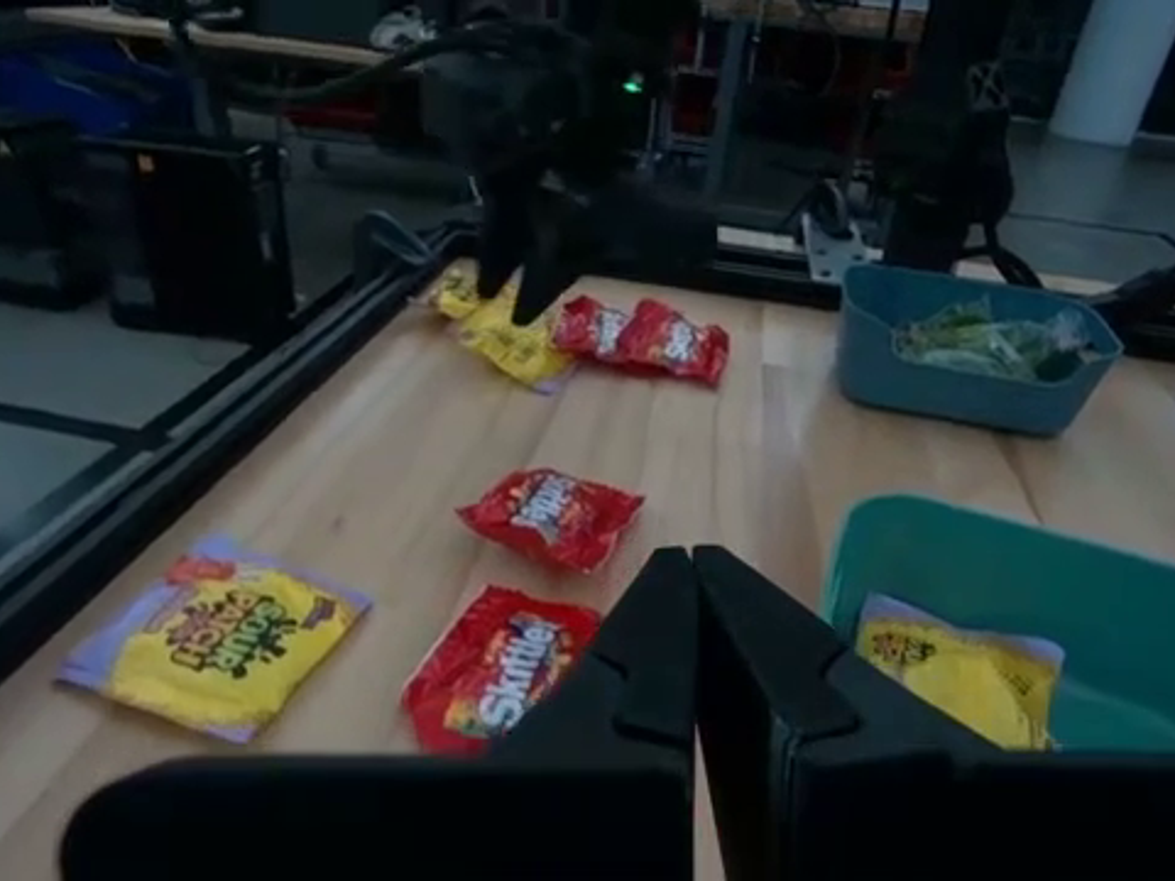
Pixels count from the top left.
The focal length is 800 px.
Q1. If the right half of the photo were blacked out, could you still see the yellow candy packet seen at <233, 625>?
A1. Yes

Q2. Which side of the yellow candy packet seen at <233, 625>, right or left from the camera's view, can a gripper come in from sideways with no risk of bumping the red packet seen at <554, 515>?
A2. Left

